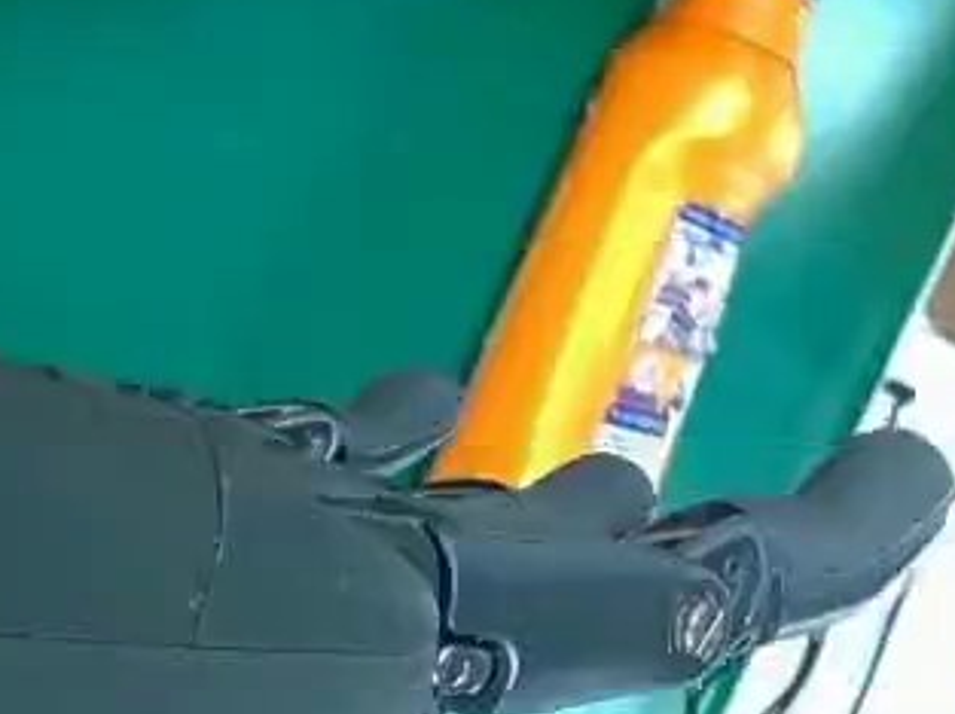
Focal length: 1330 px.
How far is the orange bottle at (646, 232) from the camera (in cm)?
47.5
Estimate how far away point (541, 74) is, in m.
0.464
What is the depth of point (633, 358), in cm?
43.8
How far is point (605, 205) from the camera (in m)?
0.441
